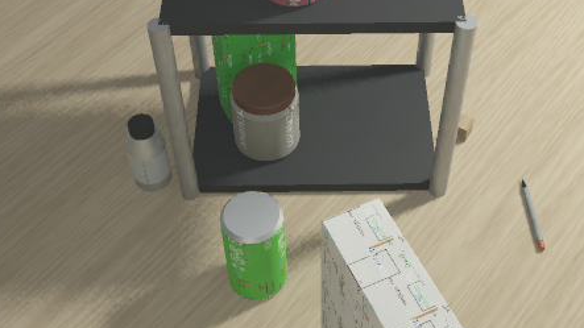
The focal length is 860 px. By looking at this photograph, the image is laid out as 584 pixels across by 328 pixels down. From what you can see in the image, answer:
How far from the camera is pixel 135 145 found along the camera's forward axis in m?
1.005

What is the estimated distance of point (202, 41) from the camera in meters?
1.128

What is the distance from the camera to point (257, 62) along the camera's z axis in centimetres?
104.9

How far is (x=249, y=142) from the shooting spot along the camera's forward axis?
1.043 meters

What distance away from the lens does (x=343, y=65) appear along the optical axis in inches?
46.12

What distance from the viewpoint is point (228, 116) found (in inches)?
43.66

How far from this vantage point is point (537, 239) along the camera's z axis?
99.8 centimetres

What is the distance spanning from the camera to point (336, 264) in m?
0.773
